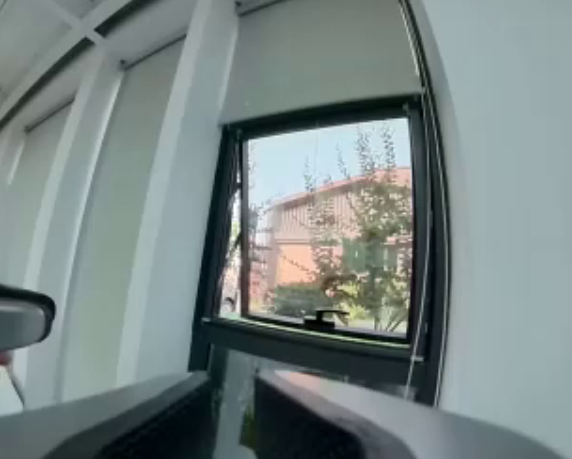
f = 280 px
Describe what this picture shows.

A dark-framed window with a pale blind partly lowered looks out on trees and a reddish building, with white walls around it and gripper fingers at the bottom of the view.

I want to know how far the spot at pixel [285, 128] is from the camera. Roughly is fine.

1.04 m

Tell me by how much the spot at pixel [350, 271] is farther from the camera than the spot at pixel [147, 339]. Roughly is fine.

0.30 m

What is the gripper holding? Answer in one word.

Nothing

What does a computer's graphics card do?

It processes and produces the images shown on the screen.

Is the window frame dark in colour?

Yes, it's dark.

Figure out the depth difference between the spot at pixel [40, 185] and the closer pale roller blind @ [324, 46]
Roughly is fine.

0.69 m

